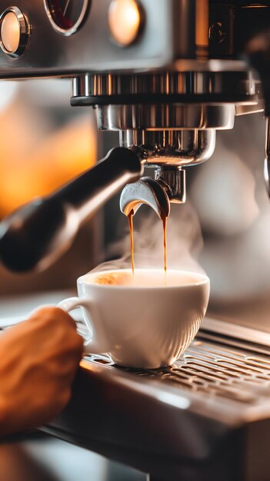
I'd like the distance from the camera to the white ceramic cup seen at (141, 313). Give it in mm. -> about 800 mm
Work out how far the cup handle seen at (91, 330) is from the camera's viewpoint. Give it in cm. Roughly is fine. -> about 82 cm
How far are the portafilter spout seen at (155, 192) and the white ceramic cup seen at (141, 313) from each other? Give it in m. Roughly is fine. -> about 0.08 m
